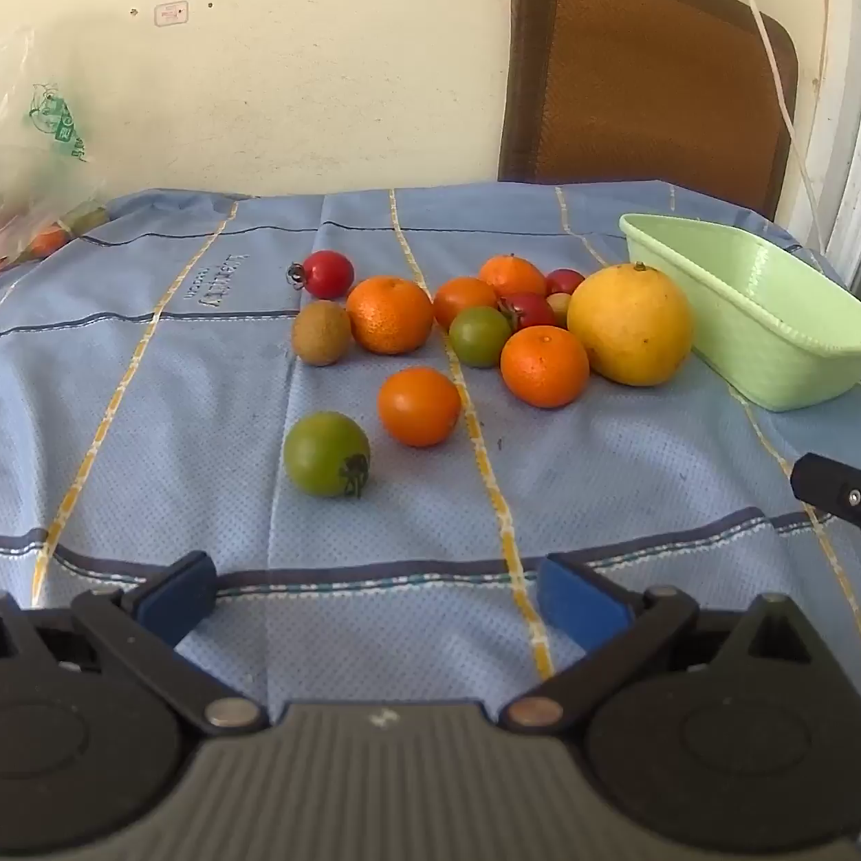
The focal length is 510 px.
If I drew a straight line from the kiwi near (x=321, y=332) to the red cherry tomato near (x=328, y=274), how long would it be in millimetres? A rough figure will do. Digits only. 69
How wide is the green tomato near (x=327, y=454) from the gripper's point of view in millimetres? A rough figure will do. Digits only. 29
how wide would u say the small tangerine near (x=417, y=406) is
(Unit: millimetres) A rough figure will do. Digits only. 31
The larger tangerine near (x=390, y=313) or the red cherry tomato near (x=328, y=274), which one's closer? larger tangerine
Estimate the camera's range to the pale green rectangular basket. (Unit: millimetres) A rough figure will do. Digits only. 186
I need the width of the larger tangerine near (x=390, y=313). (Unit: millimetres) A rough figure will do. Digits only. 40
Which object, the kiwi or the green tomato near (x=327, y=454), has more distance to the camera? kiwi
